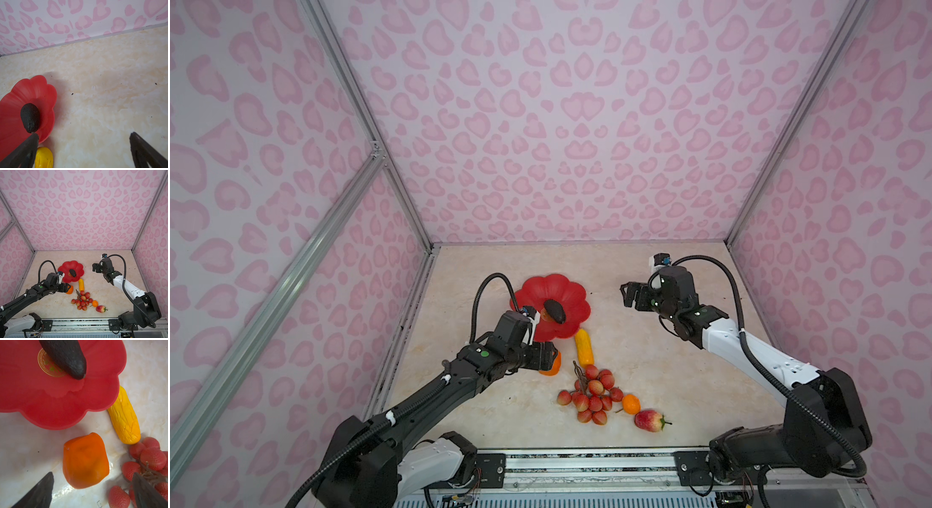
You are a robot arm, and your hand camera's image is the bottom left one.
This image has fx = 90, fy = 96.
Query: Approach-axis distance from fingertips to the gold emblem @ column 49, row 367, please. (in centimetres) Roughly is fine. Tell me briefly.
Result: Around 14cm to go.
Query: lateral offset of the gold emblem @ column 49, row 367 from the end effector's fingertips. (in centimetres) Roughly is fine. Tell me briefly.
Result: 8cm to the left or so.
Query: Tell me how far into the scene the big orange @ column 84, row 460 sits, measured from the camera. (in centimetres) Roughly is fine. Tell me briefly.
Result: Close to 12cm.
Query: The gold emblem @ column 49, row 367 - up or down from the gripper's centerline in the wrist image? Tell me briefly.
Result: Up, in its own frame.
